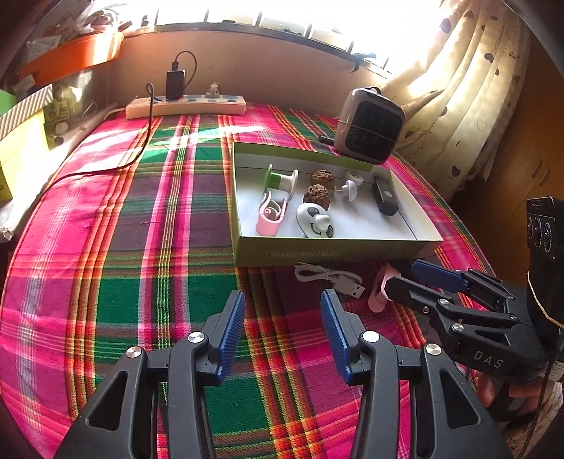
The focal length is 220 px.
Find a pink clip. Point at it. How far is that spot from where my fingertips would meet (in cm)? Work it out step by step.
Where the fingertips would meet: at (281, 296), depth ≈ 13.1 cm
Pink clip: at (271, 214), depth ≈ 19.7 cm
Forward = object depth − fingertip depth = 19.7 − 13.1 = 6.6 cm
Right of the fingertips ≈ -1.0 cm
Down from the fingertips ≈ -5.8 cm
Total distance = √(forward² + right² + down²) = √(6.6² + (-1.0)² + (-5.8)²) = 8.8 cm
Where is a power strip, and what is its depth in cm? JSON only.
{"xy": [190, 104], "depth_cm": 34.0}
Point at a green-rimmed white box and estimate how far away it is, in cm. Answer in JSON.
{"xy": [404, 227], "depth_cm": 26.6}
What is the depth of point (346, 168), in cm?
28.5
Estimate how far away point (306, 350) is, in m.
0.137
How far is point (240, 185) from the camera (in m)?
0.230
